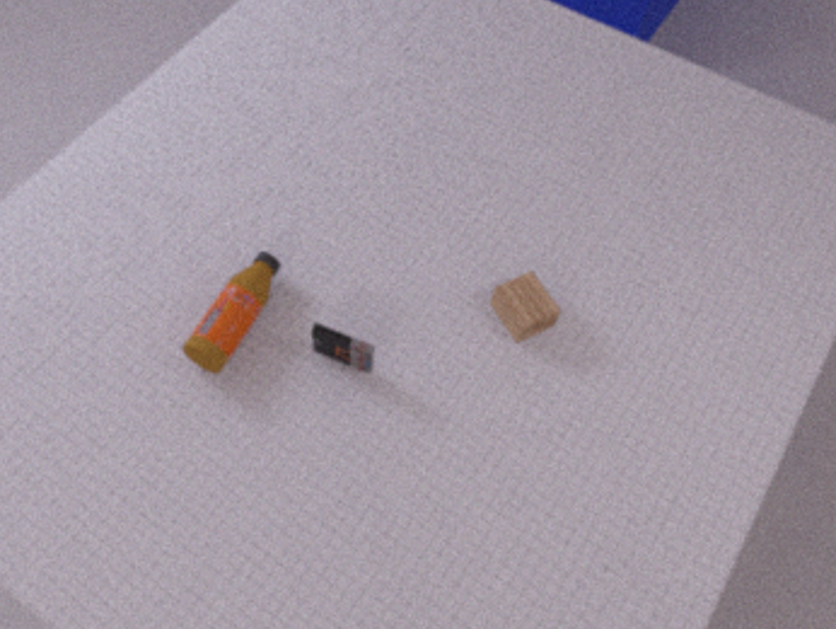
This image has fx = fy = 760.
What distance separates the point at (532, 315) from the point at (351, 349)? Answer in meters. 0.203 metres.
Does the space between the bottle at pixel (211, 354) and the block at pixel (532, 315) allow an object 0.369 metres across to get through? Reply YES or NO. NO.
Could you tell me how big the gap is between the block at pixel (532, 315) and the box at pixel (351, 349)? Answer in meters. 0.159 metres.
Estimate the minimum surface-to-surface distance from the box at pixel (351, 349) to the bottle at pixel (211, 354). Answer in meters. 0.070 metres.
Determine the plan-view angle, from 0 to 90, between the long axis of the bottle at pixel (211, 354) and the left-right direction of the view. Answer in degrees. 65°.
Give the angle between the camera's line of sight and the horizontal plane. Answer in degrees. 59°.
